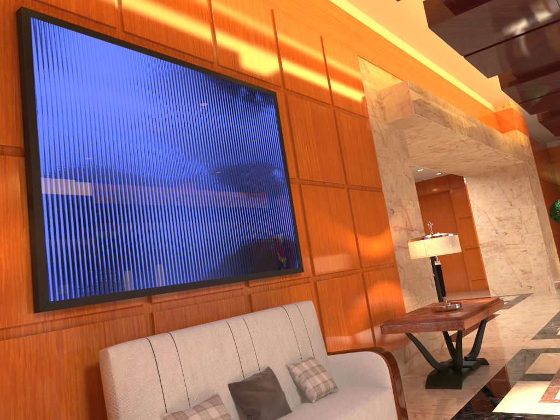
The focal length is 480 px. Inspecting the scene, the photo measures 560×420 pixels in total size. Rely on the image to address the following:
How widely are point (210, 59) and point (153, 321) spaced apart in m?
1.86

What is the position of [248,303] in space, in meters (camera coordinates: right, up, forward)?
(-0.21, -0.75, 3.23)

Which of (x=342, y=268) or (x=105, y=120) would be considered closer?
(x=105, y=120)

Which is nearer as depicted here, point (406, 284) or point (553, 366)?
point (553, 366)

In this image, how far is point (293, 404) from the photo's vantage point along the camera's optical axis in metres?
2.80

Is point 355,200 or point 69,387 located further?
point 355,200

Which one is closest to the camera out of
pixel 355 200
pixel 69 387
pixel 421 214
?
pixel 69 387

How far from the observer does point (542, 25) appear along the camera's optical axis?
5.15 m

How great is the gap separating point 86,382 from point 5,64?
1.53 meters

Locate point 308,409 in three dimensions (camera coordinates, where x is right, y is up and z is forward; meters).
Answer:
(0.15, -1.18, 2.61)

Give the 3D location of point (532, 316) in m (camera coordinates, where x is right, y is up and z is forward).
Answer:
(3.68, -1.84, 7.06)

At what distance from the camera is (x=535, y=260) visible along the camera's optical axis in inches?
406

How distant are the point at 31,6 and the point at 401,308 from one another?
414 centimetres

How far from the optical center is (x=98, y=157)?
98.1 inches

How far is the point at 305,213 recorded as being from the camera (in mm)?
3969

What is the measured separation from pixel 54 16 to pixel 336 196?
8.88ft

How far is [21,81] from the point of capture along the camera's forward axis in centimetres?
230

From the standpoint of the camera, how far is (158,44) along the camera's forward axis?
3.11m

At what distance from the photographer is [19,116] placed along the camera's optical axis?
227cm

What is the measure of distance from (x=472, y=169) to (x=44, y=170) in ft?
31.6

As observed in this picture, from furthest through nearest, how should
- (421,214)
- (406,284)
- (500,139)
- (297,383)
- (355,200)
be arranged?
(421,214)
(500,139)
(406,284)
(355,200)
(297,383)

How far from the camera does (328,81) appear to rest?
4843 mm

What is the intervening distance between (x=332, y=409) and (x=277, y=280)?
108cm
